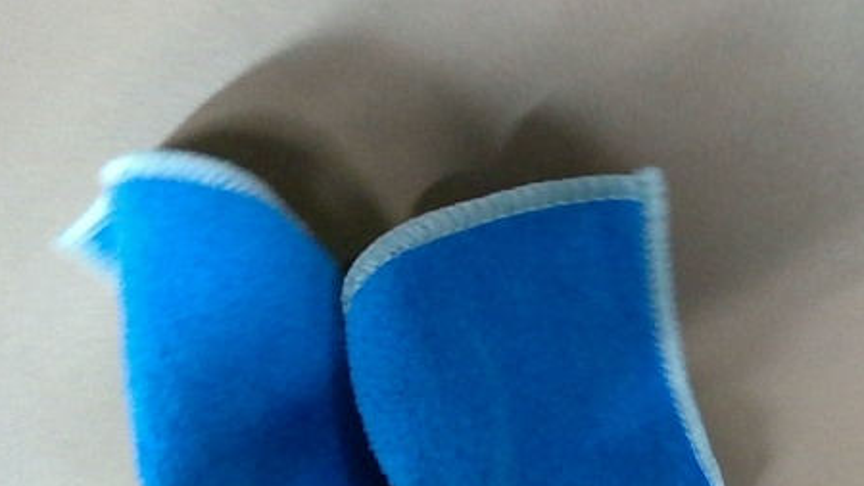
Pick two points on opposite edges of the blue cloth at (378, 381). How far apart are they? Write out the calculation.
Actual size ≈ 12.7 cm
Edge pixels: (129, 390), (683, 371)
Size in the image = √((683 - 129)² + (390 - 371)²) = 554 px
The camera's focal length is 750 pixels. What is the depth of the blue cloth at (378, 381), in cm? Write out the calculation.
Depth = focal length × actual size / size in the image = 750 × 12.7 / 554 = 17.2 cm
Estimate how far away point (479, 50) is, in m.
0.168
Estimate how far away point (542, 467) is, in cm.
16.6
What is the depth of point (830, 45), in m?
0.156
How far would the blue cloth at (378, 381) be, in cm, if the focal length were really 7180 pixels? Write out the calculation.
Depth = focal length × actual size / size in the image = 7180 × 12.7 / 554 = 164.6 cm
